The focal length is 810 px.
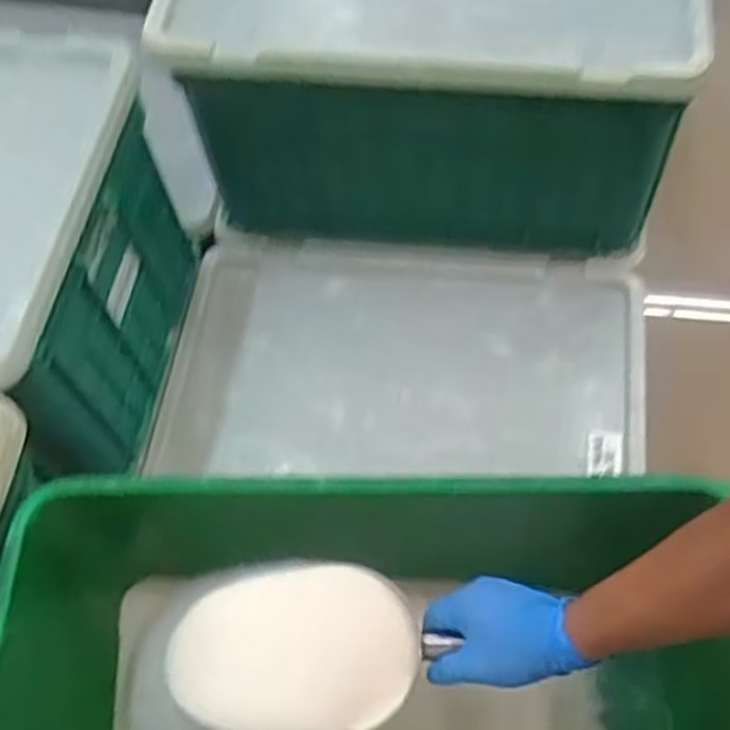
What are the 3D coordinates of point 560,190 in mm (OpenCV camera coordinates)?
(257, -224, 1082)

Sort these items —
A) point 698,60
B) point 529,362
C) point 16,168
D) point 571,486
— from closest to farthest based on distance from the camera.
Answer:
point 571,486, point 698,60, point 16,168, point 529,362

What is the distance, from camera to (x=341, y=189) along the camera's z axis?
3.733 ft

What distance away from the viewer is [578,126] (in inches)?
38.72

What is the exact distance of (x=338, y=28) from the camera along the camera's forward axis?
1.110 metres

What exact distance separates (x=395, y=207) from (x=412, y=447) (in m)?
0.331

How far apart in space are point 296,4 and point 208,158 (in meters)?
0.231

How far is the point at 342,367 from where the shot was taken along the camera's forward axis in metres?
1.089

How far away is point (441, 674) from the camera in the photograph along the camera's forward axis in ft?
2.081

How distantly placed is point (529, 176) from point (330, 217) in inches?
11.13

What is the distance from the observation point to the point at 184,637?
2.104ft

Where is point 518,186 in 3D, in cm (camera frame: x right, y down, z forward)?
(20.2, -22.9, 108.6)

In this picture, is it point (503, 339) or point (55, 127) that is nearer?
point (55, 127)

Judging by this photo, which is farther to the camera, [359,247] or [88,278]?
[359,247]

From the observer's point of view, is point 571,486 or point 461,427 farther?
point 461,427

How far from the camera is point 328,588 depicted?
64.7 cm

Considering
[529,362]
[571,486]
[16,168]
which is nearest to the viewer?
[571,486]

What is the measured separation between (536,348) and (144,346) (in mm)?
516

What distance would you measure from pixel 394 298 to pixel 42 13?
857mm

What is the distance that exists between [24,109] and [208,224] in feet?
1.072

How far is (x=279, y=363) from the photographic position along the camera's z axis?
108.4 centimetres

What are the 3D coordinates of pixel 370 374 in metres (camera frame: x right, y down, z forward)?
(0.009, 0.016, 1.087)

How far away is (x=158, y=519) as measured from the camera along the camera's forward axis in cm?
74.7
